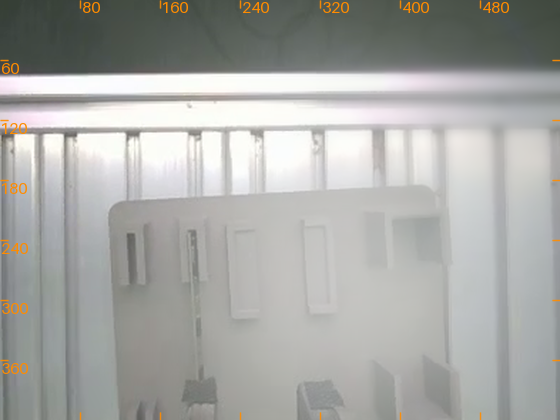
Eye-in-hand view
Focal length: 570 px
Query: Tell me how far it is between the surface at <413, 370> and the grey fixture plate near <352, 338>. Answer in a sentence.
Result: The distance is about 44 millimetres.
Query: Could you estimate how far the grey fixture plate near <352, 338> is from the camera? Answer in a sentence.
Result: Its depth is about 364 millimetres.
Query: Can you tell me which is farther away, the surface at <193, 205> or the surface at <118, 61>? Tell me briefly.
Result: Looks like the surface at <118, 61>.
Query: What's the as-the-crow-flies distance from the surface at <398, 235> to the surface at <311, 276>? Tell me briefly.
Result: About 63 millimetres apart.
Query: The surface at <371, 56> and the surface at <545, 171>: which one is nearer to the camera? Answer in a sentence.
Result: I'd say the surface at <545, 171>.
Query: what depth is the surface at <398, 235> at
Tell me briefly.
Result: Somewhere near 368 millimetres.
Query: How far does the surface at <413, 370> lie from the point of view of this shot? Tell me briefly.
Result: About 368 millimetres.
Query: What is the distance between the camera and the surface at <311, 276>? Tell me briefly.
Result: Depth: 352 millimetres.
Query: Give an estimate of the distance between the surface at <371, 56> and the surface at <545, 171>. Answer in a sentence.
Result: I get 886 millimetres.
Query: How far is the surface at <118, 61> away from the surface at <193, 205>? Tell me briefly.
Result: Just about 901 millimetres.
